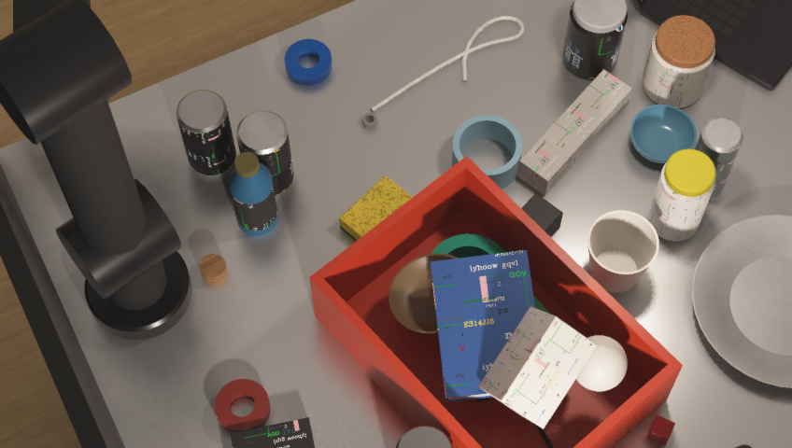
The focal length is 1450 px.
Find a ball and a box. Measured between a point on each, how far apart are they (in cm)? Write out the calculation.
Ball: pixel (603, 365), depth: about 169.3 cm
Box: pixel (538, 366), depth: about 164.6 cm
Offset in the image plane: about 8.1 cm
Depth offset = 169.3 - 164.6 = 4.7 cm
Distance = sqrt(offset in the image plane^2 + depth offset^2) = sqrt(8.1^2 + 4.7^2) = 9.4 cm
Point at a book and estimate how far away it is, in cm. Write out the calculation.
Location: (477, 315)
Edge pixels: (438, 331), (519, 322)
Span in pixels = sqrt((519 - 438)^2 + (331 - 322)^2) = 81 px
Real span: about 9.9 cm
Distance from the camera = focal length * real span / span in pixels = 1450 * 9.9 / 81 = 177.2 cm
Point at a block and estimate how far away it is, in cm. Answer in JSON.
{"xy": [660, 430], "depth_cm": 177.7}
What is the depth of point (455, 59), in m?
2.051
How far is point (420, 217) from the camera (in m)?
1.851
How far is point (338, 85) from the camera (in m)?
2.038
